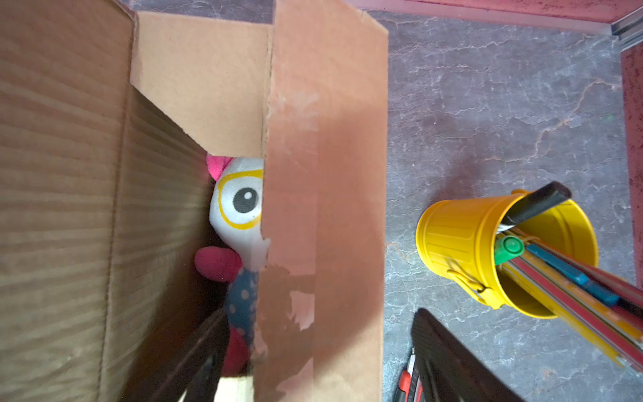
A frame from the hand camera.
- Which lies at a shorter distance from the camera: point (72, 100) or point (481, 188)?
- Point (72, 100)
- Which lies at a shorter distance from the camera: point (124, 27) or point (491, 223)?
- Point (124, 27)
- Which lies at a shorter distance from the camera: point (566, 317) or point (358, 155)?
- Point (358, 155)
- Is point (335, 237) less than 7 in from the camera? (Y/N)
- Y
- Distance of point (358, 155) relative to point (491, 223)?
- 5.9 in
